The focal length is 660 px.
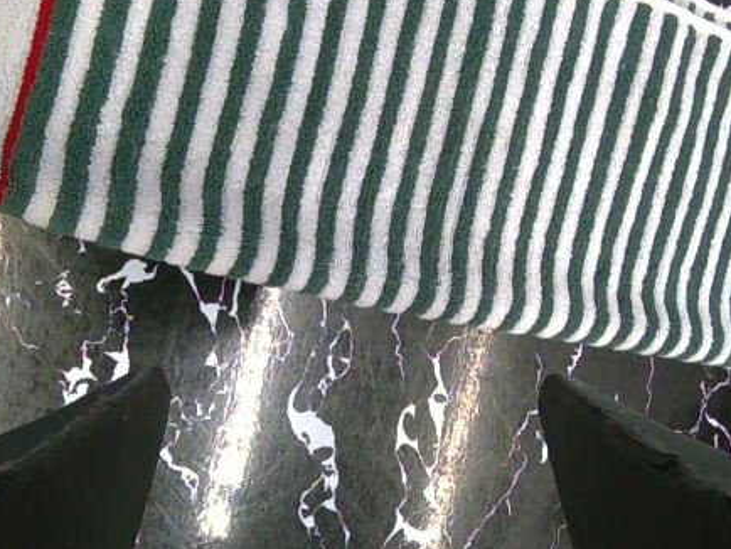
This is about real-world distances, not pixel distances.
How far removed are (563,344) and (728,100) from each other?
155 mm

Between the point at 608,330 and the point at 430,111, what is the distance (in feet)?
0.464

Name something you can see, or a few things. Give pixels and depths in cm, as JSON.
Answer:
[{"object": "striped towel", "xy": [460, 132], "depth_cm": 29.3}]

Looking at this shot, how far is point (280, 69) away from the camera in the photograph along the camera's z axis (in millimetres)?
260

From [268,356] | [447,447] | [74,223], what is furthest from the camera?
[447,447]

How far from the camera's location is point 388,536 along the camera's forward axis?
0.309 meters

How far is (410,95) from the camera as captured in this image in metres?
0.283

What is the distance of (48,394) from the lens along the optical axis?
0.819ft

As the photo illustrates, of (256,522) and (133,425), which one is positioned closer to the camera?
(133,425)

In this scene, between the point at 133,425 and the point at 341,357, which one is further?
the point at 341,357

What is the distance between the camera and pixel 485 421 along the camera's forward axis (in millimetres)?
321

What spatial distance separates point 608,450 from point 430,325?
0.197 meters

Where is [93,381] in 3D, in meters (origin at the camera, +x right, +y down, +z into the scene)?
(-0.107, 0.042, 0.255)

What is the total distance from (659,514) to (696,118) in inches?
11.92

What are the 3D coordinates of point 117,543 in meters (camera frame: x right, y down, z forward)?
(-0.046, 0.050, 0.118)

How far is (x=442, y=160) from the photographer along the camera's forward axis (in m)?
0.292

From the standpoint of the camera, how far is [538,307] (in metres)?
0.308

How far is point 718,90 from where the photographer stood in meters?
0.343
